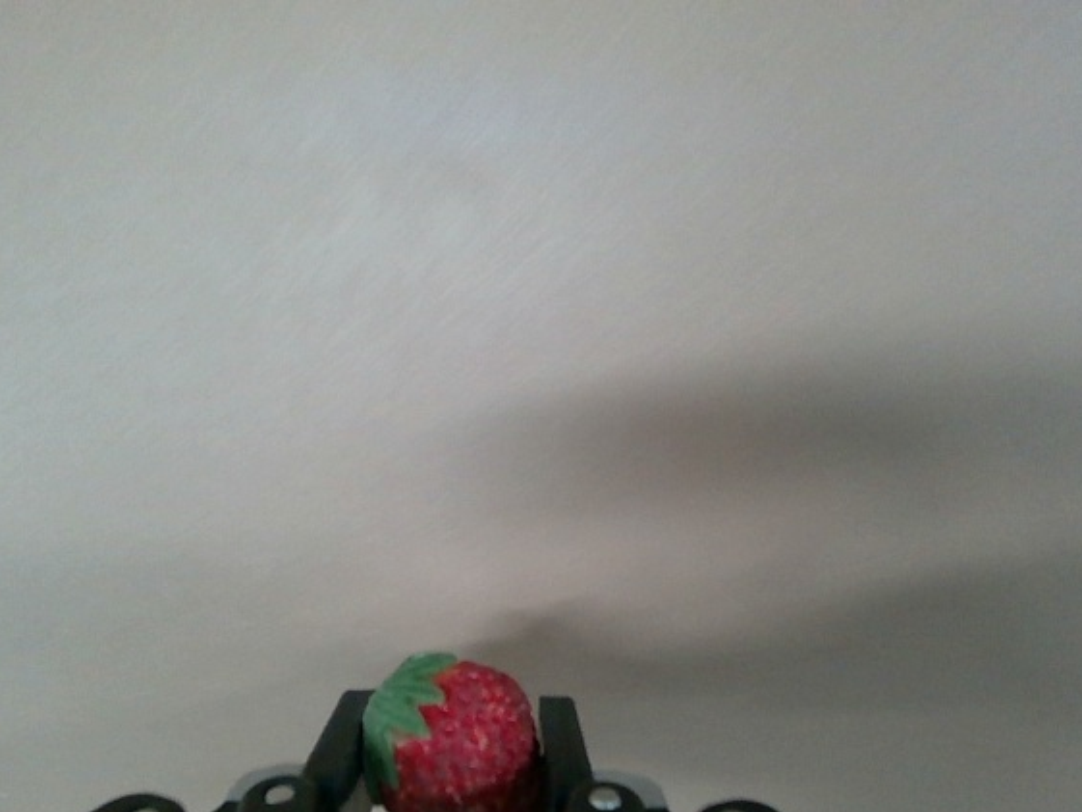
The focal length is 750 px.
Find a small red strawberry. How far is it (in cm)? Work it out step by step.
Position in the image: (454, 760)
Edge pixels: (365, 749), (539, 749)
Apparent size = 539 - 365 = 174 px
True size ≈ 3.2 cm
Depth = focal length × true size / apparent size = 750 × 3.2 / 174 = 13.8 cm
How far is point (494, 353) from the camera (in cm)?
17.9
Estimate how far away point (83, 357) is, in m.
0.20
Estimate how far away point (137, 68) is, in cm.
18.1
